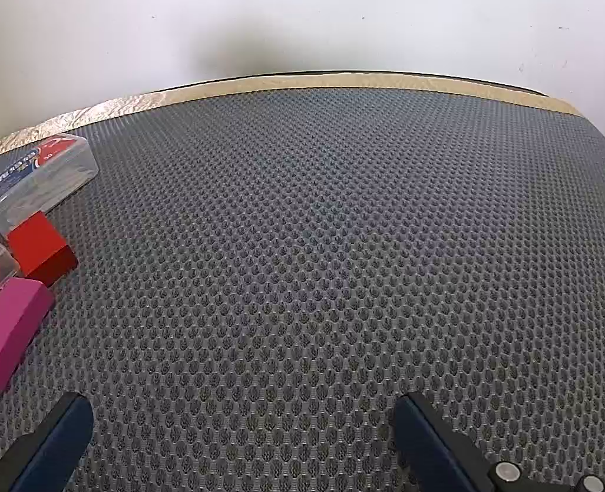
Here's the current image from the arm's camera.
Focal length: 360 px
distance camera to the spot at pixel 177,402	11.4 cm
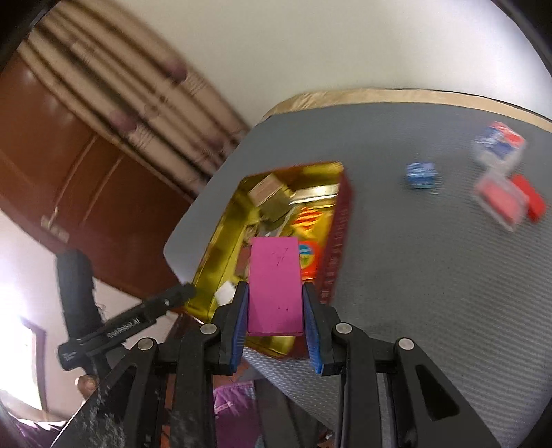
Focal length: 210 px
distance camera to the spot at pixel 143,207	81.7 cm
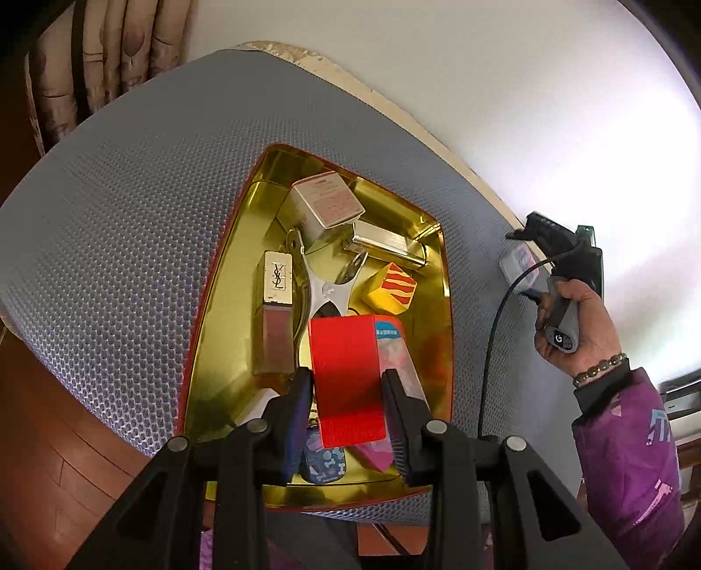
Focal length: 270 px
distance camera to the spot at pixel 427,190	34.0 cm
